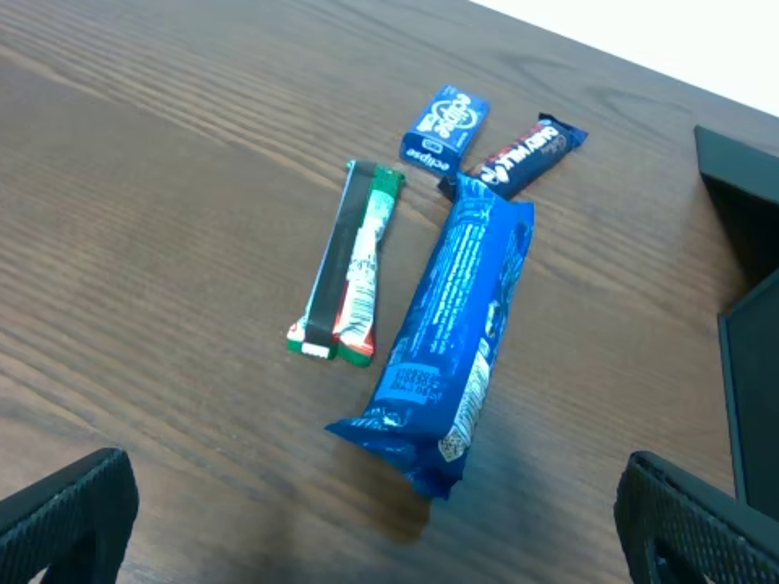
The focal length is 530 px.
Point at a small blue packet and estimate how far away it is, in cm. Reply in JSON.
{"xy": [442, 132], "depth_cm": 33.9}
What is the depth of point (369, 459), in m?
0.219
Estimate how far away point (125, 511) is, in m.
0.093
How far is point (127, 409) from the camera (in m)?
0.211
